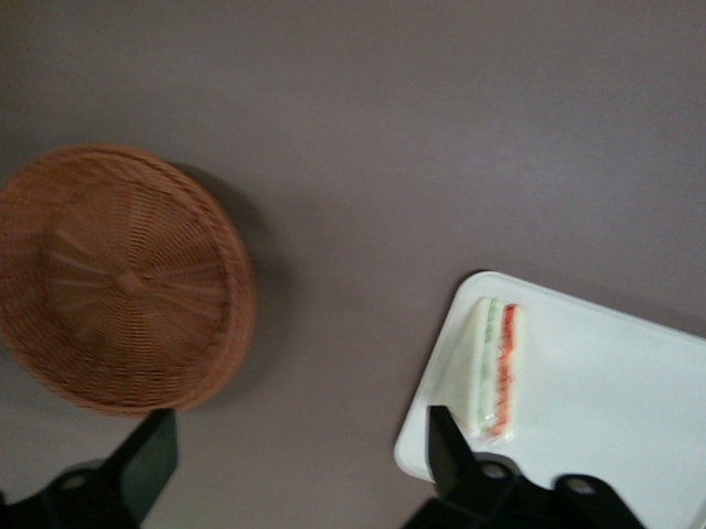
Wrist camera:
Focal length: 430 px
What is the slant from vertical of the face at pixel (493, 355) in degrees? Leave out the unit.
54
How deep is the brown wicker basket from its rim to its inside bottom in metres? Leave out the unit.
0.048
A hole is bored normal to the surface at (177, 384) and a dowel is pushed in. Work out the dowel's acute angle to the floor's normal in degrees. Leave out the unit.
58
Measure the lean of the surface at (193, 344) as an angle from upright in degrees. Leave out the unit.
80
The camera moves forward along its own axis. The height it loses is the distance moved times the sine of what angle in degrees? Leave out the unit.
77
